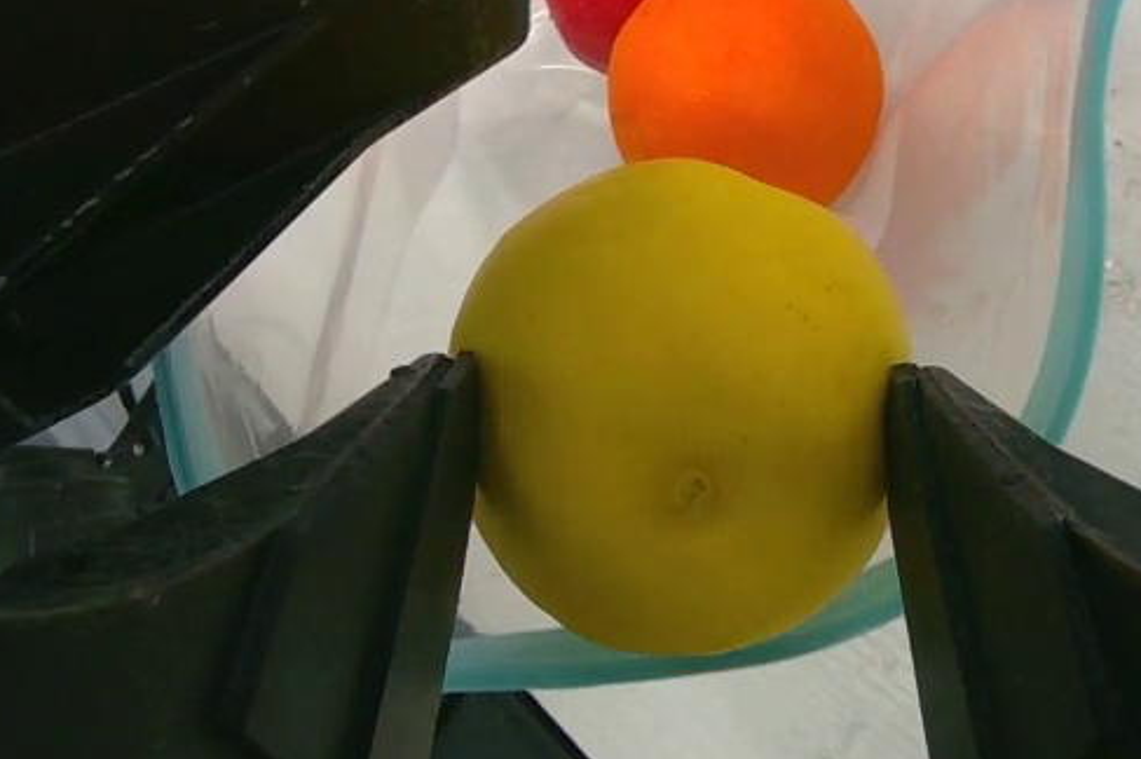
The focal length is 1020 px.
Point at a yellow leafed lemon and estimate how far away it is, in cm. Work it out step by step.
Location: (678, 326)
Edge pixels: (680, 160), (680, 652)
Span in pixels = 652 - 160 = 492 px
Actual span ≈ 7.0 cm
Depth = focal length × actual span / span in pixels = 1020 × 7.0 / 492 = 14.5 cm
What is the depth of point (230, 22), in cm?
10.2
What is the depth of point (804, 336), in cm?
13.8
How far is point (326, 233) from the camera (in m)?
0.43
